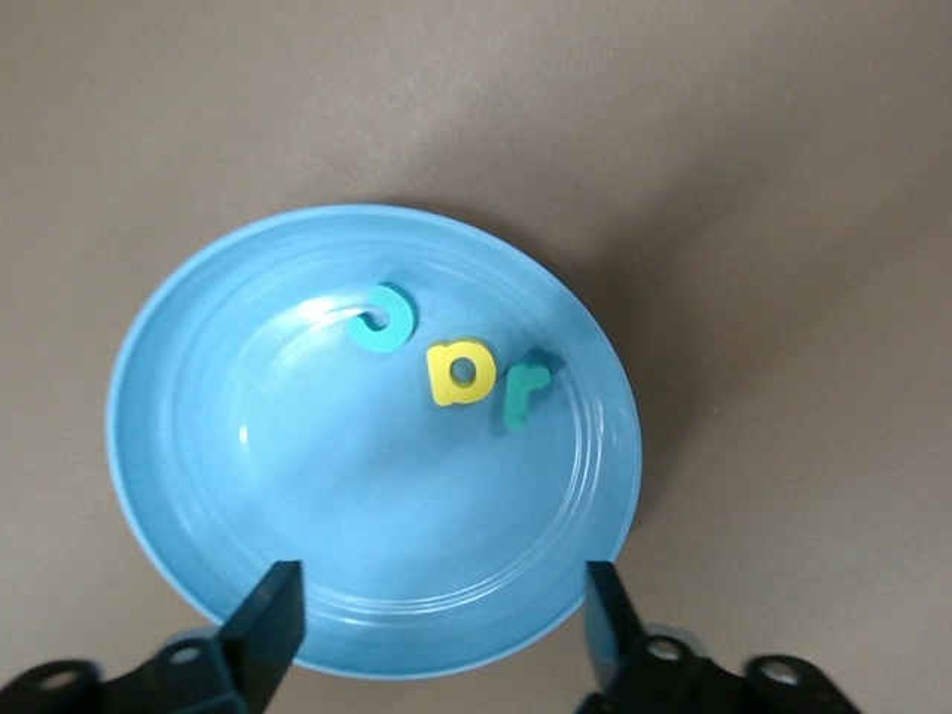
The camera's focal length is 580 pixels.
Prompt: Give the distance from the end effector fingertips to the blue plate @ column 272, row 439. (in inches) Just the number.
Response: 4.1

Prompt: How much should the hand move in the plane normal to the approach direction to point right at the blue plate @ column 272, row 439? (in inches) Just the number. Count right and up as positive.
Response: [-2.9, 1.0]

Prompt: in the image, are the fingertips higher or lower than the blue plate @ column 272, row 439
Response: lower

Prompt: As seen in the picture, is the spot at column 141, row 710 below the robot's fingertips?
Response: yes

